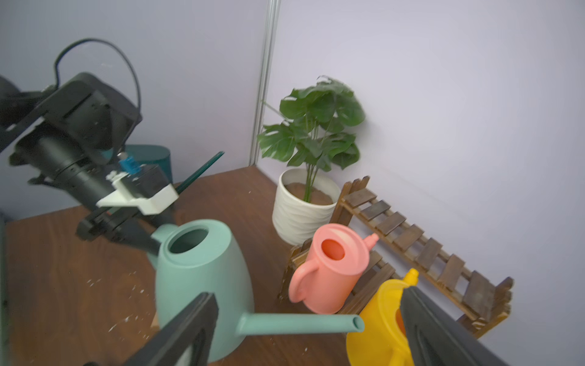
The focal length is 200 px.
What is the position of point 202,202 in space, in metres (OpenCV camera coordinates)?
(-0.351, 0.061, 0.719)

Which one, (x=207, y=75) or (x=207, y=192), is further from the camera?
(x=207, y=192)

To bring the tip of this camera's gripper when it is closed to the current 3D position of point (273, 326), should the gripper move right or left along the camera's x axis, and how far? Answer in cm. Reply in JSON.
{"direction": "left", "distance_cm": 4.1}

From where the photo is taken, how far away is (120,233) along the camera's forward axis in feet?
0.865

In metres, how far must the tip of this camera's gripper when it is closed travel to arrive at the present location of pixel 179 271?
0.206

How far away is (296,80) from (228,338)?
0.732 m

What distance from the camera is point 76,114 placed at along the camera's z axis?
0.785ft

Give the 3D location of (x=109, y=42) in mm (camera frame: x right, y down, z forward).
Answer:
(-440, -300, 467)

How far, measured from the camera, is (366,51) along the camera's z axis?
55.9 centimetres

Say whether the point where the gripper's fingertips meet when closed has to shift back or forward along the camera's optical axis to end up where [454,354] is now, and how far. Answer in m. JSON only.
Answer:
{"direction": "back", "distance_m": 0.036}

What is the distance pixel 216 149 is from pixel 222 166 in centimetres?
8.0

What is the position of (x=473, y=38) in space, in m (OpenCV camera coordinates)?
(0.342, -0.274, 0.411)

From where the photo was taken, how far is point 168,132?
69.5cm

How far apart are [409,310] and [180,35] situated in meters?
0.794

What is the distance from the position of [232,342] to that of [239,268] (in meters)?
0.096

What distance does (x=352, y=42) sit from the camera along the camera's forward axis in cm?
57.9

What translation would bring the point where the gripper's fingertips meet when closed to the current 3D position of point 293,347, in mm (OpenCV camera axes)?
(-21, 278, 346)

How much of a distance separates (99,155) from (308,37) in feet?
2.104

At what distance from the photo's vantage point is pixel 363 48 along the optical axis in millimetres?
562

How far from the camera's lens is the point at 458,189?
1.616 feet

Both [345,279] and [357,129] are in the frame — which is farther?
[357,129]

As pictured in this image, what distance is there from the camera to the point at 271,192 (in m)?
0.867

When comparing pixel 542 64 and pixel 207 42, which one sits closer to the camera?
pixel 542 64

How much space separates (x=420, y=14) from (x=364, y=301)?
58.8 centimetres

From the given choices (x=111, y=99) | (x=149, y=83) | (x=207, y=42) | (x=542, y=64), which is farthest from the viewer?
(x=207, y=42)

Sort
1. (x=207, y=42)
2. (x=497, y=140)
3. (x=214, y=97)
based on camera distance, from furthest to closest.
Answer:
(x=214, y=97) → (x=207, y=42) → (x=497, y=140)

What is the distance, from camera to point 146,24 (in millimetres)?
535
